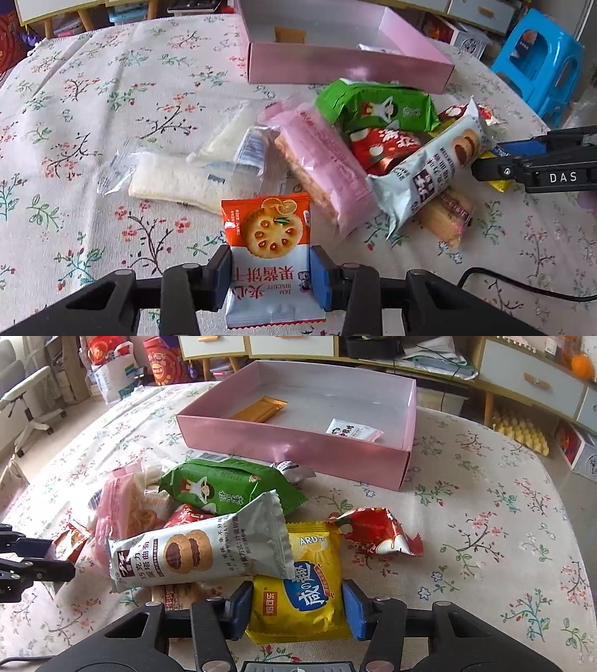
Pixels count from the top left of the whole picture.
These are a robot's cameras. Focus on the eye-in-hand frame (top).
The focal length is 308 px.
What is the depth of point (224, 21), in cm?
40.2
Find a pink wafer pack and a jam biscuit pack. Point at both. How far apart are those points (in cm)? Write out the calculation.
Pink wafer pack: at (322, 170), depth ≈ 18.4 cm
Jam biscuit pack: at (268, 252), depth ≈ 14.8 cm
Gap in the image plane ≈ 5.3 cm
Depth gap = 18.4 - 14.8 = 3.6 cm
Straight-line distance = √(gap in the image plane² + depth gap²) = √(5.3² + 3.6²) = 6.4 cm
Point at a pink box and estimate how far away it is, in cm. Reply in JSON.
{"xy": [347, 70], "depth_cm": 30.1}
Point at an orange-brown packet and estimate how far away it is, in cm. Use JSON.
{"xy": [290, 36], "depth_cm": 35.4}
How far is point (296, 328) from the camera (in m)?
0.154
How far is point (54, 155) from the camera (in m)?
0.215
